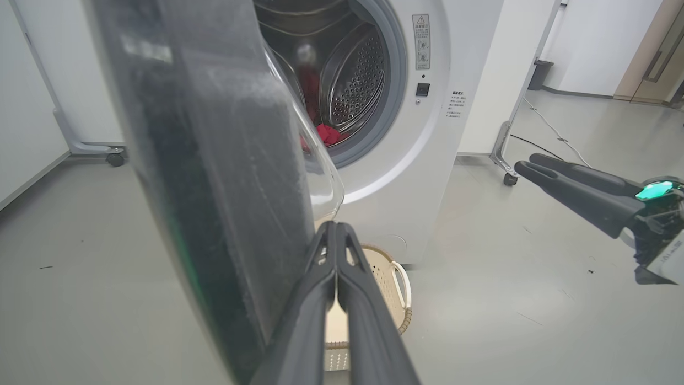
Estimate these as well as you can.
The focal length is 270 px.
Question: Who's closer to the camera, the surface at x=339, y=59 or the surface at x=57, y=368?
Answer: surface at x=57, y=368

Question: State how much farther from the camera the surface at x=603, y=35 is than the surface at x=117, y=143. Use cm. Round it. Just the number.
Answer: 134

Question: From this vantage point, how far off is the surface at x=79, y=93? Use cm. Round it. Just the number.
Answer: 90

